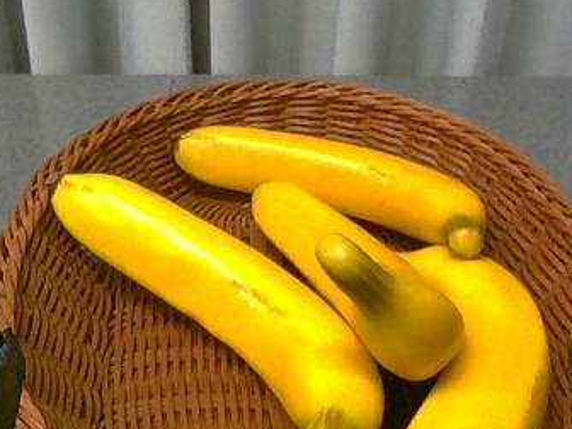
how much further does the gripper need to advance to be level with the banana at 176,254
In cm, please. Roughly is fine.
17cm
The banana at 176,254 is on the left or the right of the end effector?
Left
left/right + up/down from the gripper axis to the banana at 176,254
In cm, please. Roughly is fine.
Left 3cm and down 10cm
